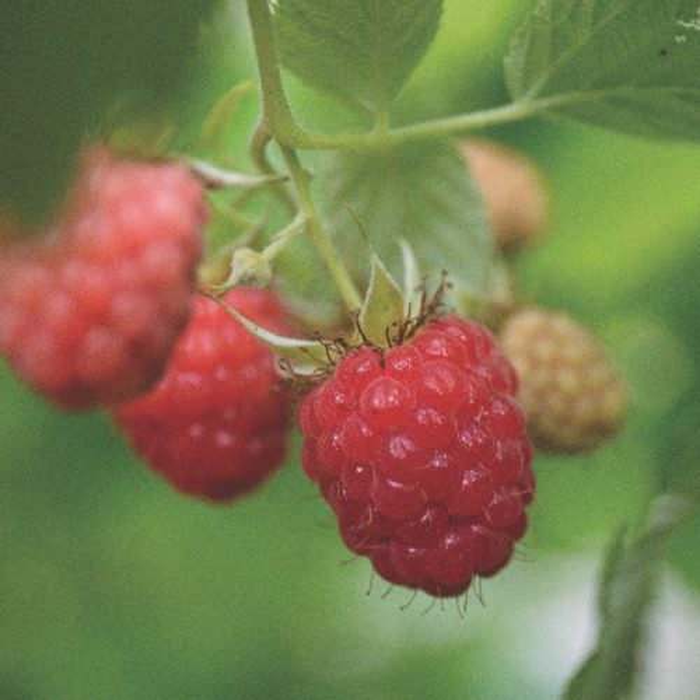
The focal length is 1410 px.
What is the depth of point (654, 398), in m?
0.180
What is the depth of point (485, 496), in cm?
10.8
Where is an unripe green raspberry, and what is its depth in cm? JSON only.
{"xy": [563, 381], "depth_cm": 14.3}
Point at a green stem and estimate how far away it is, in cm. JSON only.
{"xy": [417, 130], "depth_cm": 11.7}
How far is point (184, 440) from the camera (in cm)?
12.7
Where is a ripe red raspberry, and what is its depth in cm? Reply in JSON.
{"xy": [423, 455], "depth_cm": 10.7}
